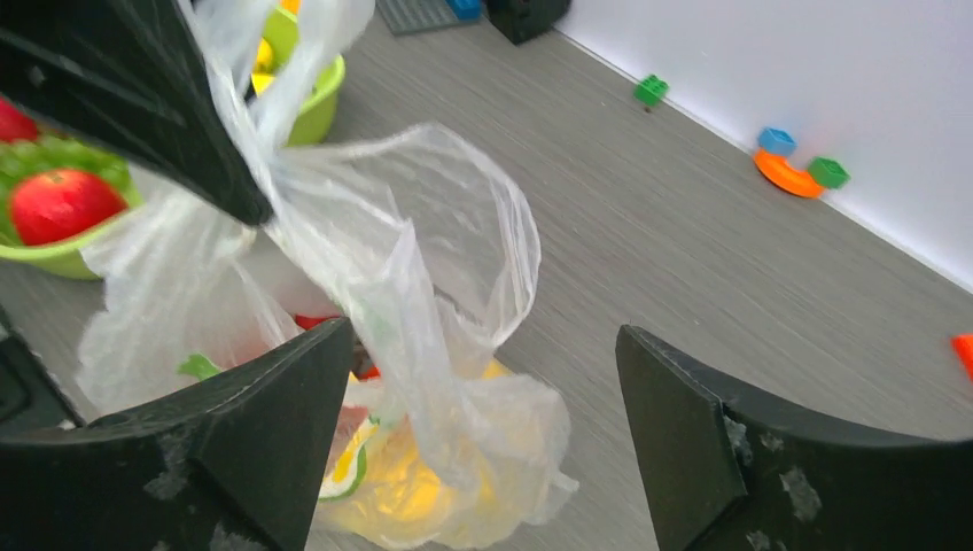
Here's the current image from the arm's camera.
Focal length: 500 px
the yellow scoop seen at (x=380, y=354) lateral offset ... yellow scoop not visible
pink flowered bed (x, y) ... no pink flowered bed in this image
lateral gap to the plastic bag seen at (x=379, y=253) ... 34 mm to the left
